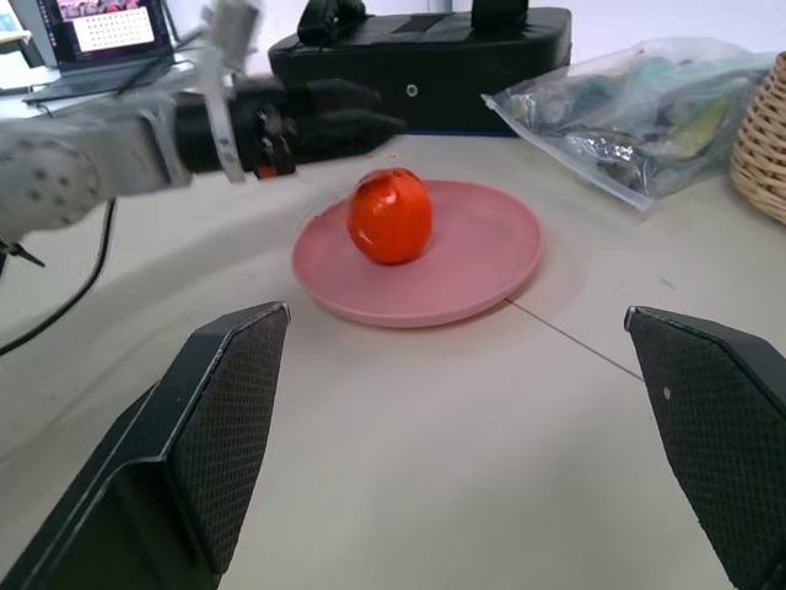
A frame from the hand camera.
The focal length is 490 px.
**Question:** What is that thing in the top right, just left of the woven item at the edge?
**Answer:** It's a clear plastic bag with some assorted items inside.

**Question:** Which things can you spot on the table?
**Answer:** Pink plate, red-orange round object, black case, clear plastic bag, woven basket, laptop, black cable, robot arm.

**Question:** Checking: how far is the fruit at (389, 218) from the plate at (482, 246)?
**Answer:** 8.9 cm

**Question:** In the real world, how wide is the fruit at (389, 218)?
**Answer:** 6.7 cm

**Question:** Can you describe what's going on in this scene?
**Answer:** A robot arm reaches in from the left over a pale tabletop, near a round red-orange object resting on a pink plate. Two dark gripper fingers frame the view from below, and a black case, a plastic bag and part of a laptop sit toward the back.

